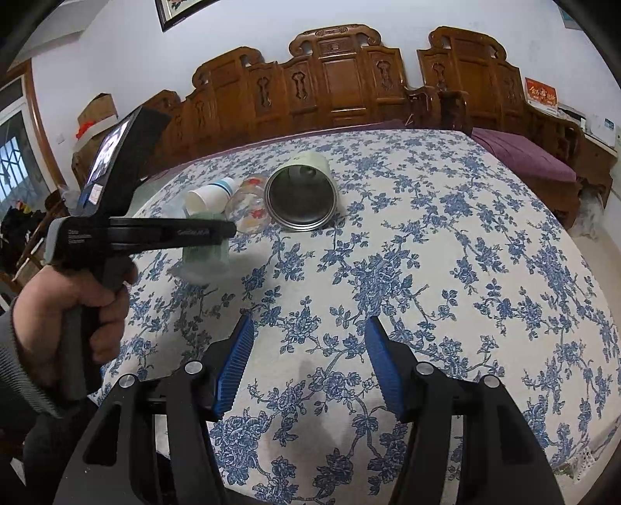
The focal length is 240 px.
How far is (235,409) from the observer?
0.162 metres

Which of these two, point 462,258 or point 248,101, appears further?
point 248,101

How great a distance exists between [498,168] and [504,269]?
32.3 centimetres

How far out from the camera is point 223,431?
0.481ft

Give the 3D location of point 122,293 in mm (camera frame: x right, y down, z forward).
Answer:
(-140, 23, 138)

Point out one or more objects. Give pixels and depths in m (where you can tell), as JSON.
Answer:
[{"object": "blue floral cloth", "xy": [427, 272], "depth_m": 0.223}, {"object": "purple cushioned seat", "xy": [520, 155]}, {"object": "mounted phone", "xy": [112, 155]}]

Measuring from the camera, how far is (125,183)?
4.49 inches

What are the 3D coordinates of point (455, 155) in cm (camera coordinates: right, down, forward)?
(32.6, -23.6, 42.1)

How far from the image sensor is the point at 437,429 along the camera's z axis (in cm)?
4.3

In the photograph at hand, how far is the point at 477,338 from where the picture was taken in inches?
6.22

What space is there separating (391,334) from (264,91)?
1497 mm

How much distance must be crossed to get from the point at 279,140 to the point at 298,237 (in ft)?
3.559

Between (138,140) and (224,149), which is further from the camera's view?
(224,149)

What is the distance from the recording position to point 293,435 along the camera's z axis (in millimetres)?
140

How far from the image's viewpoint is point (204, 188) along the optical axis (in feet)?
1.198

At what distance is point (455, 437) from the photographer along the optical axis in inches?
4.31

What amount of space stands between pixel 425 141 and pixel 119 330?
683 millimetres

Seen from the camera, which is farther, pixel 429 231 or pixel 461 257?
pixel 429 231
